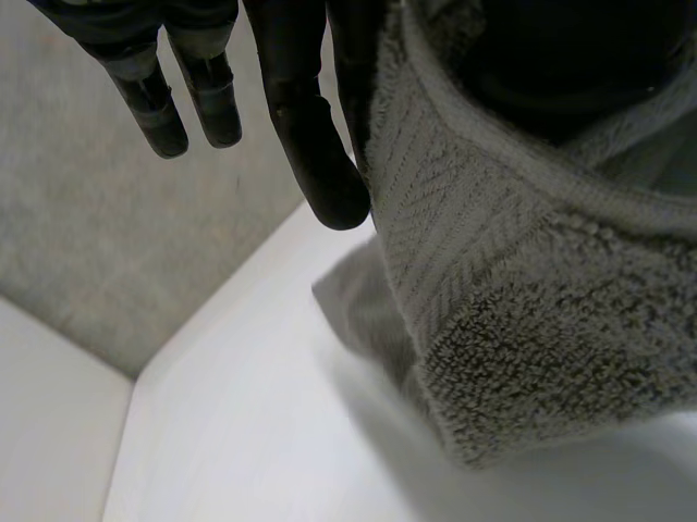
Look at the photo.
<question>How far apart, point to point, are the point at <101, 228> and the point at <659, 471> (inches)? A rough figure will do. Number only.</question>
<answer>28</answer>
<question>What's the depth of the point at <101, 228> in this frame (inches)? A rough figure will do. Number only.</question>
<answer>25</answer>
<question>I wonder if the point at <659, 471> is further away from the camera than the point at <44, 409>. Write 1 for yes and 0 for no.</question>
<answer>0</answer>
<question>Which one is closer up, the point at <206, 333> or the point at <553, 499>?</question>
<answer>point at <553, 499></answer>
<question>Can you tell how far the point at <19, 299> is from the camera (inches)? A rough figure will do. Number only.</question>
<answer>25</answer>
